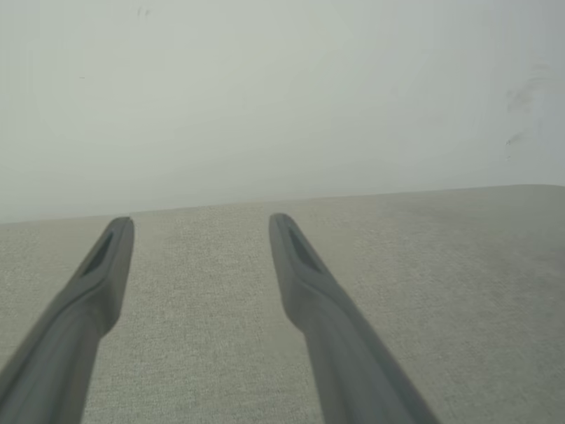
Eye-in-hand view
### If I'm looking through this camera, how far away is the spot at x=343, y=211? Use inches. Round it. Number only.
19

### Which is closest to the camera between the spot at x=396, y=186 and the spot at x=57, y=74?
spot at x=57, y=74

### Compared to the spot at x=268, y=111, how much farther from the lens is the spot at x=454, y=150? Use inches. Round it. Number only.
6

### i need the depth for the spot at x=283, y=27
Use inches. Round it. Number only.
22

### Depth to the spot at x=288, y=242, please. Use inches. Round it. Number only.
4

